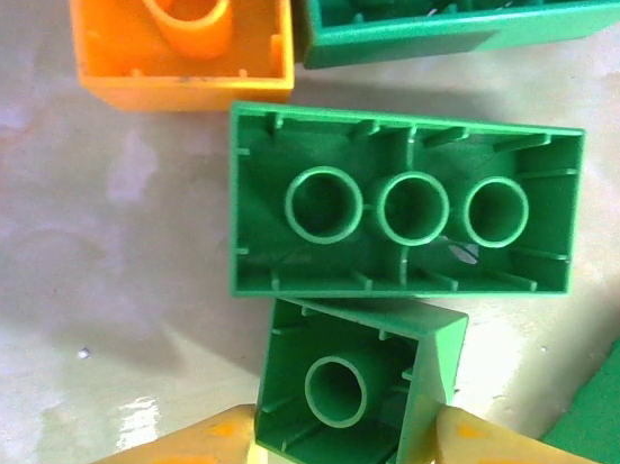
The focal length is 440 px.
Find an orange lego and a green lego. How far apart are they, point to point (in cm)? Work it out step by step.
Orange lego: at (151, 54), depth: about 8.2 cm
Green lego: at (325, 370), depth: about 8.6 cm
Offset across the image: about 6.8 cm
Depth offset = 8.6 - 8.2 = 0.4 cm
Distance = sqrt(offset across the image^2 + depth offset^2) = sqrt(6.8^2 + 0.4^2) = 6.8 cm
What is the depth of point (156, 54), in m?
0.08
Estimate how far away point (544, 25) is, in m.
0.08
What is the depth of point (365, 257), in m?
0.09
